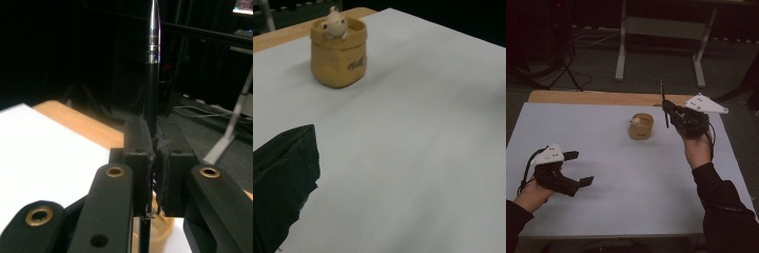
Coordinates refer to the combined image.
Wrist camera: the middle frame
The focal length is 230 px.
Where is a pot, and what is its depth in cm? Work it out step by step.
Pixel: (340, 52)
Edge pixels: (311, 47), (366, 47)
Apparent span = 366 - 311 = 55 px
Real span ~ 7.4 cm
Distance = focal length * real span / apparent span = 230 * 7.4 / 55 = 30.9 cm
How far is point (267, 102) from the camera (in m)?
0.296
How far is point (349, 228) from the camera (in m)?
0.196
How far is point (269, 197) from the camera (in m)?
0.061
